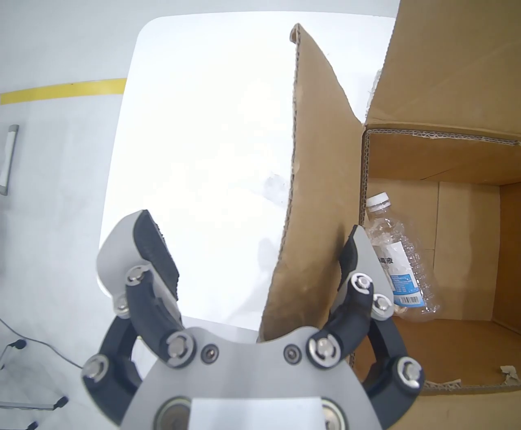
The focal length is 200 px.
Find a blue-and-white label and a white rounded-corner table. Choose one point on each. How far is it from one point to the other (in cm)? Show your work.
Blue-and-white label: pixel (390, 260), depth ~ 25.6 cm
White rounded-corner table: pixel (195, 122), depth ~ 36.0 cm
Offset in the image plane ~ 37.7 cm
Depth offset = 36.0 - 25.6 = 10.4 cm
Total distance = sqrt(offset in the image plane**2 + depth offset**2) = sqrt(37.7**2 + 10.4**2) = 39.1 cm
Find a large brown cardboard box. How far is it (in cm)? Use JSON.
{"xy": [447, 61], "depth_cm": 12.4}
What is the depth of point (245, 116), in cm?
34.8
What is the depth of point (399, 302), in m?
0.26
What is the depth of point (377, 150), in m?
0.21
